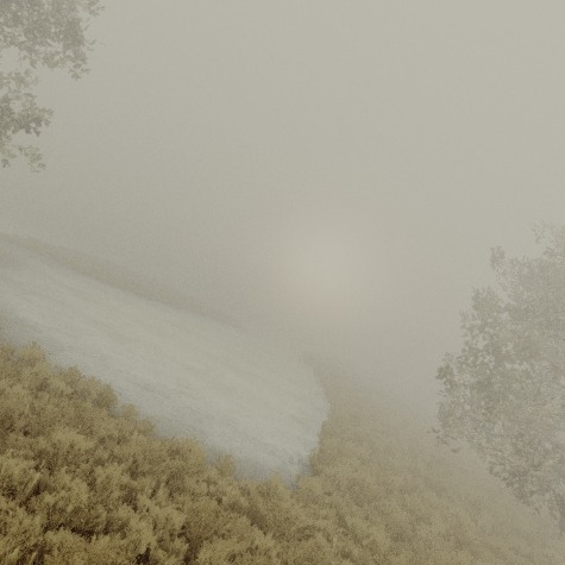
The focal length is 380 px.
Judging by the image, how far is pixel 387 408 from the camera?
3098 cm

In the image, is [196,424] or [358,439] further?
[358,439]

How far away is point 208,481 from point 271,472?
2.94 m

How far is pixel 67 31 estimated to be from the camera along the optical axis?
10.7 meters

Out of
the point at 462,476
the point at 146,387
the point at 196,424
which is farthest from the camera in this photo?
the point at 462,476

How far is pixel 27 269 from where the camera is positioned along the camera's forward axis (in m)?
22.6

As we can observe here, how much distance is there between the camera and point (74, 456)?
6422mm

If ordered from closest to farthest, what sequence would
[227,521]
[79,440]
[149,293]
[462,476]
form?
1. [79,440]
2. [227,521]
3. [462,476]
4. [149,293]

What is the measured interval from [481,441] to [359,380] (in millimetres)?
30486

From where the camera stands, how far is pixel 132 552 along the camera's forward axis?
534 cm

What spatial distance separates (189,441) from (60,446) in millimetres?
2787

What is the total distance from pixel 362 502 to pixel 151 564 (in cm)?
667

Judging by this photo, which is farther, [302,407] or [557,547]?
[302,407]

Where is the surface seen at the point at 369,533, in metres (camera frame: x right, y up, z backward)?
(1.78, -5.18, -8.58)

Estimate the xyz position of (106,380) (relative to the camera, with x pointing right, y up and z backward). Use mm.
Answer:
(-5280, -2857, -11445)

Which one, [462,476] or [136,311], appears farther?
[136,311]

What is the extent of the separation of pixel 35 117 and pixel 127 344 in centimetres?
988

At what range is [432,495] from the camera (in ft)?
44.5

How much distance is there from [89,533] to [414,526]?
28.8 ft

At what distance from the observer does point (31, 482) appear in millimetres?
5490

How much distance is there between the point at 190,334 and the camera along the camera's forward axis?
2785 cm

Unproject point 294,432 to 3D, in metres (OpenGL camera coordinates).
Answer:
(0.41, -5.75, -15.50)

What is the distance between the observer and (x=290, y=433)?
49.8ft
